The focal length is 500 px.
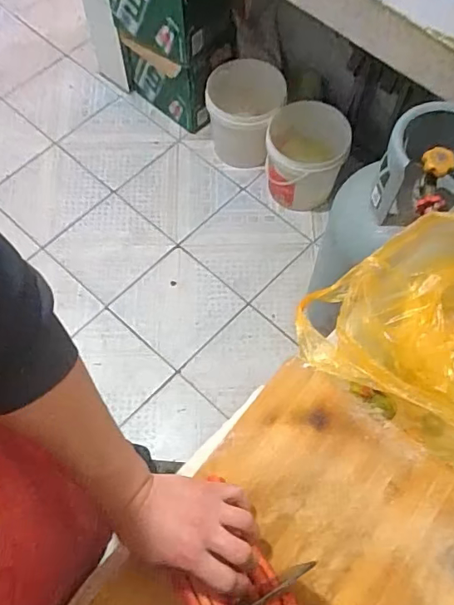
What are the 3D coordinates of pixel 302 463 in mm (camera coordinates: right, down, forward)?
(79, 174, 507)

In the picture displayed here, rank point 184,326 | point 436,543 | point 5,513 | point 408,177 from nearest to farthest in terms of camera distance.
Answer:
point 5,513 → point 436,543 → point 408,177 → point 184,326

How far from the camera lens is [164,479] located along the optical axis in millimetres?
463

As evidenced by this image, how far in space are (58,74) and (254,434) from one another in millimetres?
1858

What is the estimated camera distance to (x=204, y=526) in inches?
16.23

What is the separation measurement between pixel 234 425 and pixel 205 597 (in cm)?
17.3

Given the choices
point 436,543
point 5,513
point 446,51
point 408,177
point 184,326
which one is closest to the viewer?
point 5,513

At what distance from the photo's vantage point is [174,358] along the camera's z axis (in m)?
1.44

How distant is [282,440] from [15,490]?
0.27m

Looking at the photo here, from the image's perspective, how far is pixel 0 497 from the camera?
35.8cm

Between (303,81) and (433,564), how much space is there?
169.3cm

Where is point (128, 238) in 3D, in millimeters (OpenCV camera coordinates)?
(-317, -185, 1650)

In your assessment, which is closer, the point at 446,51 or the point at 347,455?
the point at 347,455

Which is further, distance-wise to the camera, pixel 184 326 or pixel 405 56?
pixel 184 326

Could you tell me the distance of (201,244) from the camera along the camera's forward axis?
64.18 inches

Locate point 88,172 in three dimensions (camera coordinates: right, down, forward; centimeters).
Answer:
(-47.6, -42.5, 179.6)

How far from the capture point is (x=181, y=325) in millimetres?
1496

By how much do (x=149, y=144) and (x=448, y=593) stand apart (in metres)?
1.67

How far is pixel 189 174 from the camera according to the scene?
5.752ft

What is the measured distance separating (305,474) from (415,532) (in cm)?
12.5

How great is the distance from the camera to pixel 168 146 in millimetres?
1813

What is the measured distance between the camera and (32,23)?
2.29 metres

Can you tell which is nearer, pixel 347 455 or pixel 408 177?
pixel 347 455
